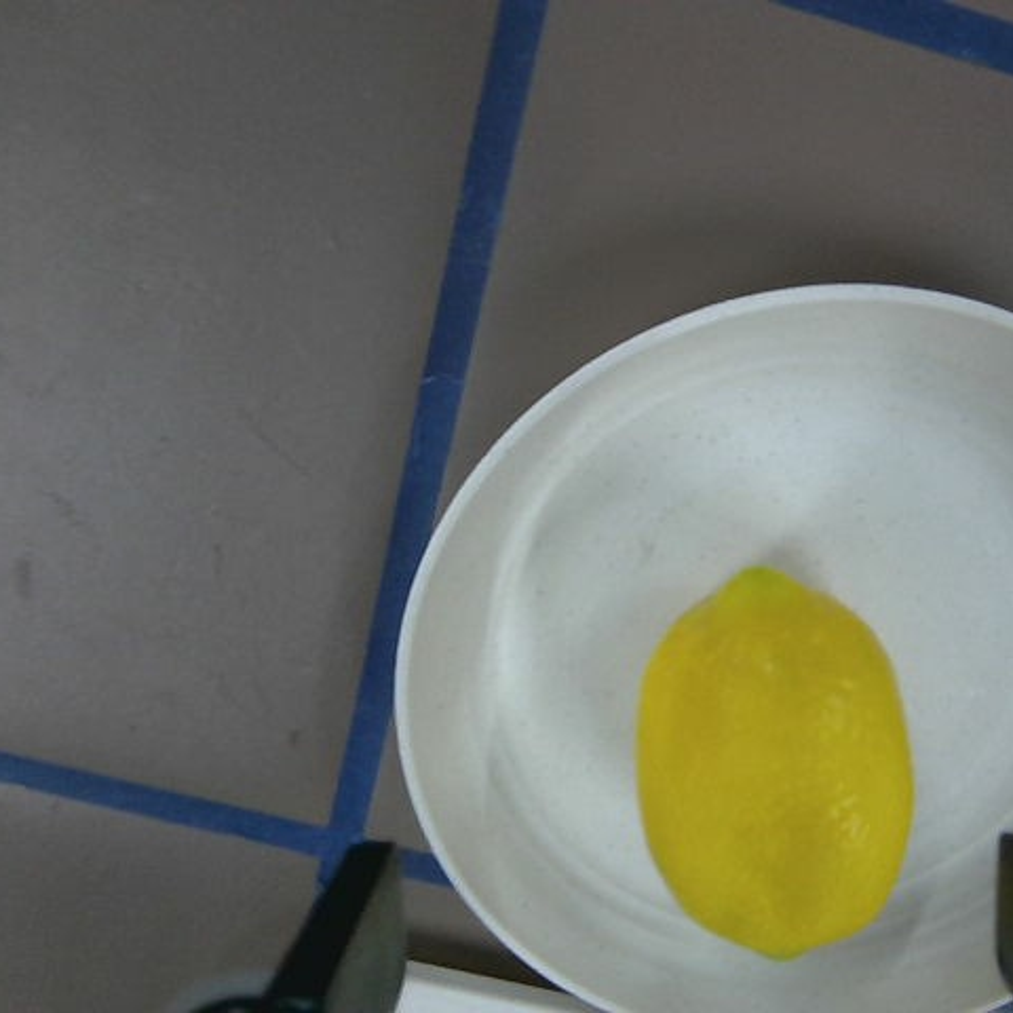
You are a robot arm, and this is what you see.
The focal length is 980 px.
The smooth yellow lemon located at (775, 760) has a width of 5.8 centimetres.
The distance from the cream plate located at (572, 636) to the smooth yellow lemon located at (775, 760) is 7.3 centimetres.
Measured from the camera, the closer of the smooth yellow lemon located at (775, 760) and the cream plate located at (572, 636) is the smooth yellow lemon.
